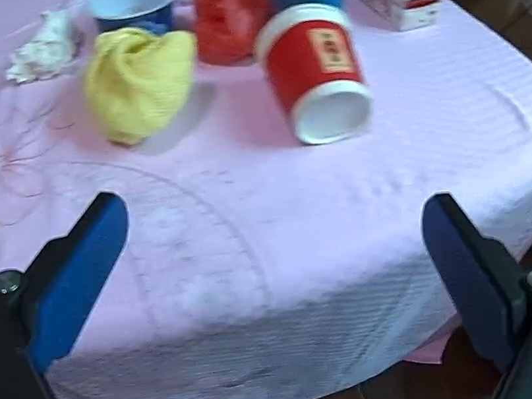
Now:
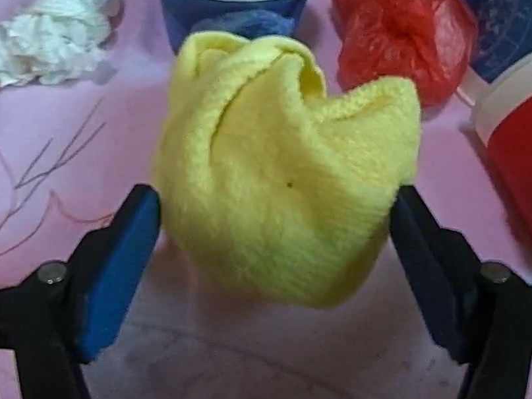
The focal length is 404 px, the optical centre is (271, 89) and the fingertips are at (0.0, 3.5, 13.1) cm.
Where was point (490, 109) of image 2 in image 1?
[259, 50]
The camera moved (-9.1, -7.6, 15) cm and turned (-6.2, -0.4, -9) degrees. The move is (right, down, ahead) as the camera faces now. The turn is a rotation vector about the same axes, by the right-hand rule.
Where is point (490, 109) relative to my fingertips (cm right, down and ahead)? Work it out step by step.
Match in image 1: (259, 50)
Lens distortion: too large to triangulate
Depth by eye ≈ 15.5 cm
Right of the camera ≈ 9.4 cm
Down from the camera ≈ 0.9 cm
Offset = (right, down, depth) − fingertips = (9.4, 0.9, 15.5) − (0.0, 3.5, 13.1) = (9.4, -2.6, 2.4) cm
If I closed now, would that point be between the fingertips? no
